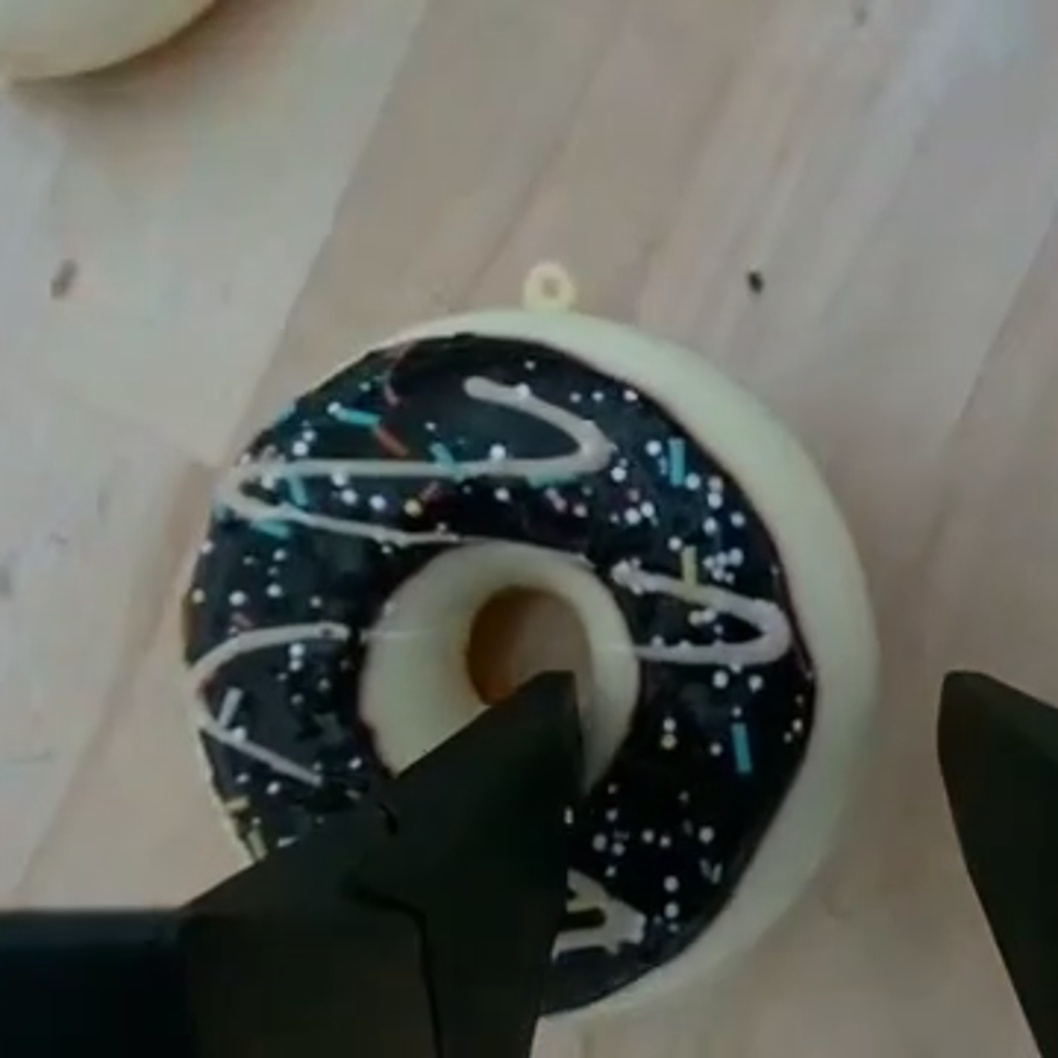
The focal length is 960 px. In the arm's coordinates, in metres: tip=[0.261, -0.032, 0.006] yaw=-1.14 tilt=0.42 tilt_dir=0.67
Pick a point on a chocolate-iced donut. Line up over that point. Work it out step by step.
Chocolate-iced donut: pixel (515, 633)
Where the gripper would land: (756, 705)
Gap right in the picture ≈ -0.028 m
Gap up in the picture ≈ 0.008 m
Picture right, in the arm's axes = (cos(yaw), sin(yaw)) = (cos(-1.14), sin(-1.14)) = (0.418, -0.909)
Picture up, in the arm's axes = (-sin(yaw), cos(yaw)) = (0.909, 0.418)
Move = gap right · picture right + gap up · picture up = -0.028 · (0.418, -0.909) + 0.008 · (0.909, 0.418) = (-0.004, 0.029) m
Target = tip + move = (0.261, -0.032) + (-0.004, 0.029) = (0.257, -0.003) m
Length of the move = √((-0.004)² + 0.029²) = 0.029 m
Lined up already (within 0.02 m)? 0.029 ≥ 0.02, so no
